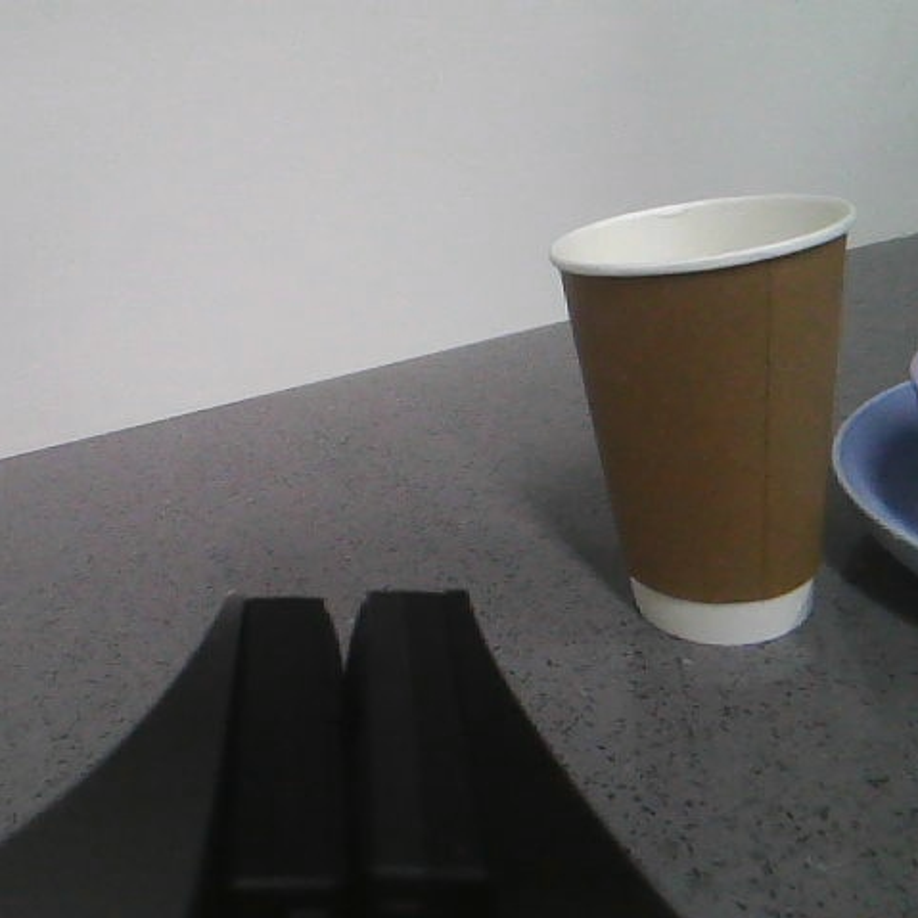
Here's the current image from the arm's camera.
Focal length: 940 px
Do you think the plate or the cup at pixel column 704, row 305 is closer to the camera?
The cup, it seems.

Please tell me how long the cup at pixel column 704, row 305 is.
5.9 in or so.

